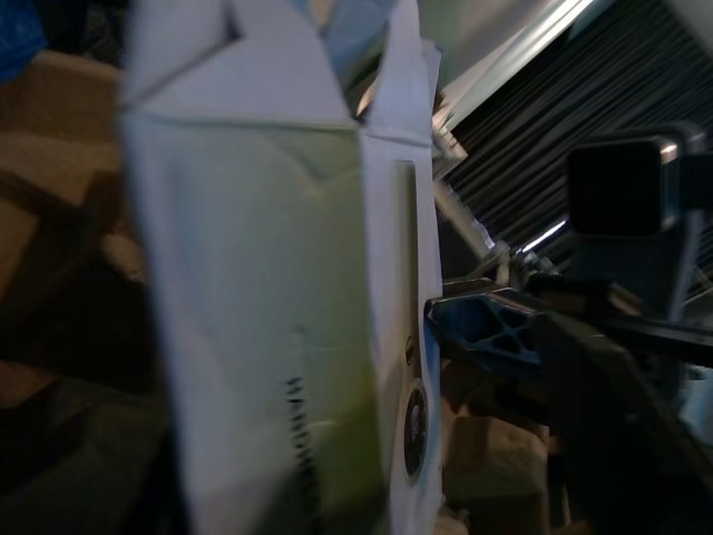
Tell me: pixel (601,318) or pixel (588,367), which is nearer the camera?
Answer:
Comparing pixel (601,318) and pixel (588,367), the smaller distance from the camera belongs to pixel (588,367).
How much distance separates the camera from pixel (619,368)? Roughly is fine.
Answer:
In camera coordinates, pixel (619,368) has a depth of 8 centimetres.
In this picture, how far from the camera is pixel (591,152)? Roughly is fine.
Answer:
The distance between the lens and pixel (591,152) is 17 centimetres.
Calculate the distance from pixel (601,318) to pixel (588,367). Roughly is fine.
Answer:
Measured point to point, pixel (601,318) and pixel (588,367) are 7 centimetres apart.
